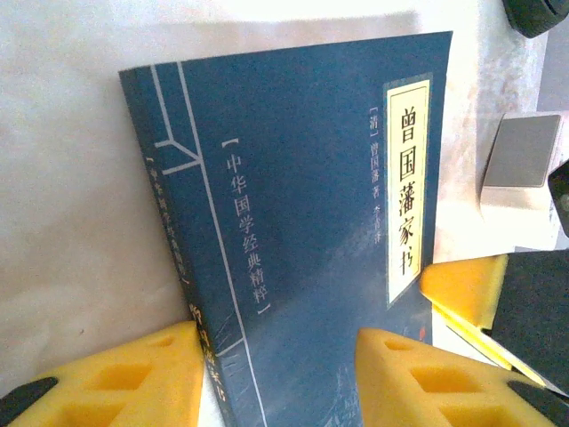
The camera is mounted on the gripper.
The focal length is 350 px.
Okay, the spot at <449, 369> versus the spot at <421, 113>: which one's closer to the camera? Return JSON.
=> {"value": "spot at <449, 369>"}
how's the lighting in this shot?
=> bright, with some washed-out spots
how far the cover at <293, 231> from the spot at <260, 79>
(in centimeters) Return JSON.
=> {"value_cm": 4.2}
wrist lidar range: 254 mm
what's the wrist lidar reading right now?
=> the wrist lidar reads 254 mm.
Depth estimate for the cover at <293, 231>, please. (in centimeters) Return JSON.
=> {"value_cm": 10.0}
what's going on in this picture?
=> a dark blue book with chinese writing on its cover lies on a pale surface, with yellow gripper fingers reaching in from the bottom and a few dark and pale objects off to the right.
